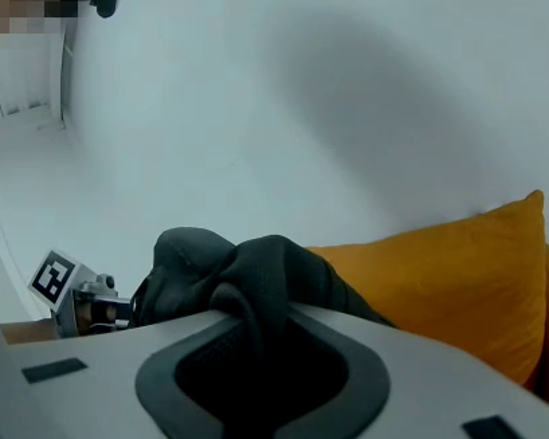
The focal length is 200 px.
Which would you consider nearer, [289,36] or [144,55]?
[289,36]

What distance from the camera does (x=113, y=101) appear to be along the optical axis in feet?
2.627

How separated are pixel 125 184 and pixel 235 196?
0.934m

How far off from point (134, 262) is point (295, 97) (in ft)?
6.278

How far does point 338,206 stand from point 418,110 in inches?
10.13

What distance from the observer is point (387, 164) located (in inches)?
14.41

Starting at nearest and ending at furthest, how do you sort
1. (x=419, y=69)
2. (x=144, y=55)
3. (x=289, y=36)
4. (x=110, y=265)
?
(x=419, y=69), (x=289, y=36), (x=144, y=55), (x=110, y=265)

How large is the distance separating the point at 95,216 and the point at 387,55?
2207mm

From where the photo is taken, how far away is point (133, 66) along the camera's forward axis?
0.615 meters

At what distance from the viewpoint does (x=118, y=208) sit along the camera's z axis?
1.356 m

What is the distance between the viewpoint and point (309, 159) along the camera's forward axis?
0.449 metres

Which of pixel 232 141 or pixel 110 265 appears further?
pixel 110 265

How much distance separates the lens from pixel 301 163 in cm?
46.3

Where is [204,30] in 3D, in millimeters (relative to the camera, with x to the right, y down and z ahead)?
(-191, -516, 411)

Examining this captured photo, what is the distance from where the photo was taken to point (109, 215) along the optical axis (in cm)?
157.3

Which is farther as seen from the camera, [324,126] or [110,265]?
[110,265]

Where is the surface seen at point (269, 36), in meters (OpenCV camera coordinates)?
(-0.011, -0.404, 0.355)

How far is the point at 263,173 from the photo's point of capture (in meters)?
0.533

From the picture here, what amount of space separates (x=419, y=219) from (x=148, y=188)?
3.608 feet

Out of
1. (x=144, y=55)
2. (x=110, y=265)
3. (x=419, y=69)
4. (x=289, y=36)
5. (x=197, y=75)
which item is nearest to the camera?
(x=419, y=69)

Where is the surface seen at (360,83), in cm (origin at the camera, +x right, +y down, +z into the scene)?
(16.4, -25.4, 32.2)

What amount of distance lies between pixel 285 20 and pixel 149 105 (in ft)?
2.043

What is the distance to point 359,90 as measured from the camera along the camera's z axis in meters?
0.329
